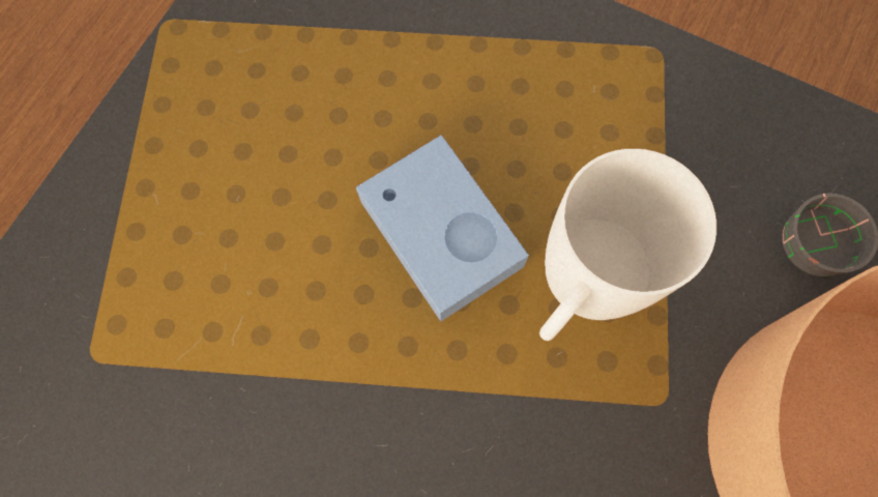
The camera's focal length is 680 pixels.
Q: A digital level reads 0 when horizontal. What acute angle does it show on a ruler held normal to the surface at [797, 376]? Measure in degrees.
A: 90
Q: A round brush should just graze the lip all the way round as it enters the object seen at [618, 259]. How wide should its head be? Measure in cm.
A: 8.7
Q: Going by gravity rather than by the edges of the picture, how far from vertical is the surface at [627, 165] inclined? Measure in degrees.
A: 0
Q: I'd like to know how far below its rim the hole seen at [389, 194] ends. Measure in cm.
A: 0.9
